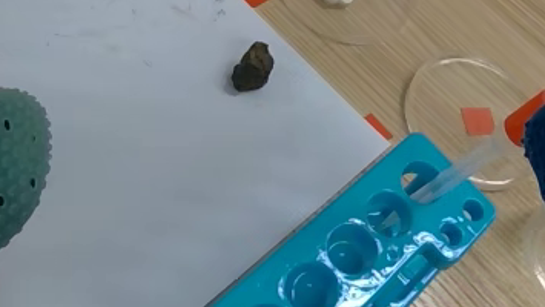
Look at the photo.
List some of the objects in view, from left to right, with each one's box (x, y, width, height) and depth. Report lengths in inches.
- dark rock: [232, 41, 41, 51], 12.8 in
- clear petri dish: [404, 57, 124, 135], 14.7 in

